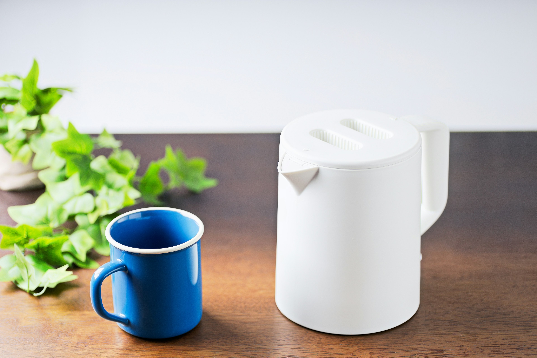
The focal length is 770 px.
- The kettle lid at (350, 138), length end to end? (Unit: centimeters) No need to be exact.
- 12cm, roughly.
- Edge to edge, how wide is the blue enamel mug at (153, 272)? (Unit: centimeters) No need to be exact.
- 11cm, roughly.
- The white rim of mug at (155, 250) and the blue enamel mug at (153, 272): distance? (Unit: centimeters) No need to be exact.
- Best guess: 2cm.
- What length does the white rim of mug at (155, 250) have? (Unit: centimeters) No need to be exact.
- It's 8cm long.
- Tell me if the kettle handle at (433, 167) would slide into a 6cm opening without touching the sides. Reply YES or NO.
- YES
